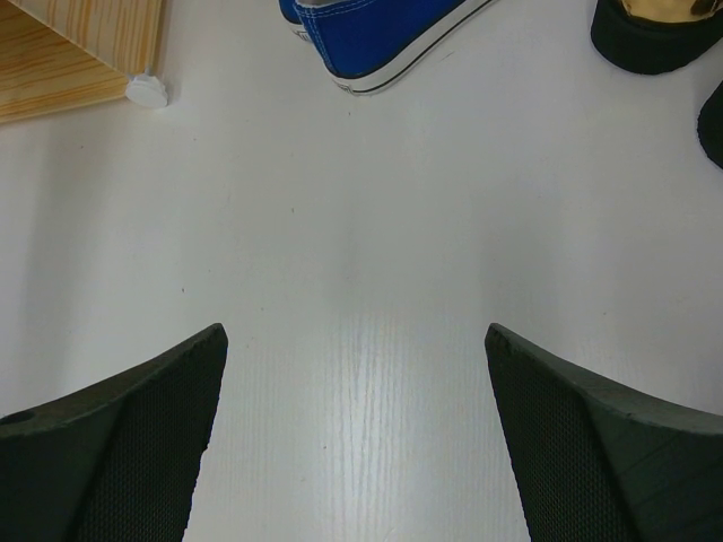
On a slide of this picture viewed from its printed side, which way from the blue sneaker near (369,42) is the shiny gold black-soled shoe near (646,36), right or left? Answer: right
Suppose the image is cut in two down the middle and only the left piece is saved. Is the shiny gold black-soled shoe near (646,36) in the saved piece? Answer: no
